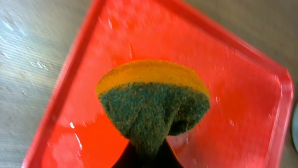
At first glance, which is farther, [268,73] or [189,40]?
[268,73]

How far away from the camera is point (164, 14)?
0.744 feet

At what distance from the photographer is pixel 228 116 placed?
268 millimetres

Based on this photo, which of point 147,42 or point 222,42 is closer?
point 147,42

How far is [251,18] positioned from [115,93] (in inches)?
13.37

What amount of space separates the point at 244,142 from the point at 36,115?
1.097 feet

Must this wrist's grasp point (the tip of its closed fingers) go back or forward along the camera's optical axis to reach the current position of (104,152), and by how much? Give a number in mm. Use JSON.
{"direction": "forward", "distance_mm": 100}

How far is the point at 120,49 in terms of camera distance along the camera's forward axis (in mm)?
205

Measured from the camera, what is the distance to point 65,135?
0.591 feet

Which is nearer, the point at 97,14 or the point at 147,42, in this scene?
the point at 97,14

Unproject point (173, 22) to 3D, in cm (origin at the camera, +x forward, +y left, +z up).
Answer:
(23.2, -3.8, 9.5)

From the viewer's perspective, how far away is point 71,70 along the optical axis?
18.2 centimetres

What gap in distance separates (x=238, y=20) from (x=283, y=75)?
5.87 inches

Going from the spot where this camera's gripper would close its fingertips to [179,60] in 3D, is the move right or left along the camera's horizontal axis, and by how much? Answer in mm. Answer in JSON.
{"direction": "right", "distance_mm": 49}

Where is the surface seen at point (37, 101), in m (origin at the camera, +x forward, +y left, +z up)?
(0.172, 0.128, -0.020)

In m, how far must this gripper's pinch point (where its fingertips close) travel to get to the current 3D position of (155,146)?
0.028

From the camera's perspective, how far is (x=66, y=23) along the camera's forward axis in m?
0.184

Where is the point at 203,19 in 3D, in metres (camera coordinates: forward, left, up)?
(0.238, -0.086, 0.103)

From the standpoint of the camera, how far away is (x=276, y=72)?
30.3 cm

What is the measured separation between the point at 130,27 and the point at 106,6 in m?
0.040

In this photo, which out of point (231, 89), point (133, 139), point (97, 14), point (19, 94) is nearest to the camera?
point (133, 139)

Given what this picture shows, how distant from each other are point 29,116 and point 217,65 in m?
0.278

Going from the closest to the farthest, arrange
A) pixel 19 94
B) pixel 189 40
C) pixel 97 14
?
pixel 19 94, pixel 97 14, pixel 189 40

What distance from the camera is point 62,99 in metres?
0.179

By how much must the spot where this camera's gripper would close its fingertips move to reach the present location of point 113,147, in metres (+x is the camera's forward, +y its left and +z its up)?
(0.105, 0.046, -0.050)

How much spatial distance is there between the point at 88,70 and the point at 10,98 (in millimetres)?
86

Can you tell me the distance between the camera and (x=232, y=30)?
10.89 inches
